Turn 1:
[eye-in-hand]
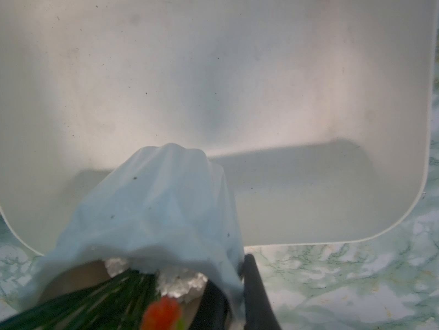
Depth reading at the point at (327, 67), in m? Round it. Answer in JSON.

{"result_m": 0.18}

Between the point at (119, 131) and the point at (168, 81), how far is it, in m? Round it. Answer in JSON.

{"result_m": 0.08}

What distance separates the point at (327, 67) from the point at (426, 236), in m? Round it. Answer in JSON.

{"result_m": 0.22}

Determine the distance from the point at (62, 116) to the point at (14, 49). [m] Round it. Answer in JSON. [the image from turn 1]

{"result_m": 0.07}

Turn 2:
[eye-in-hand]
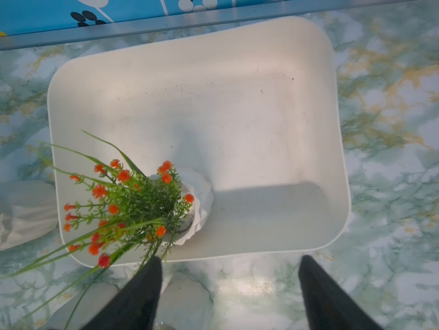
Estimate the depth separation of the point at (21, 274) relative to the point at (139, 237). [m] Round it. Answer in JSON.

{"result_m": 0.16}

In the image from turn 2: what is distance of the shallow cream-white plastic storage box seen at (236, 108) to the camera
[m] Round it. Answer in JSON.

{"result_m": 0.29}

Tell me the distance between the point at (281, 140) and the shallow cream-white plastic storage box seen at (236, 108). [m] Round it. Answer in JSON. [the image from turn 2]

{"result_m": 0.09}

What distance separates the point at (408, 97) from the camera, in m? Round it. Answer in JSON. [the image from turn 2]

{"result_m": 0.26}

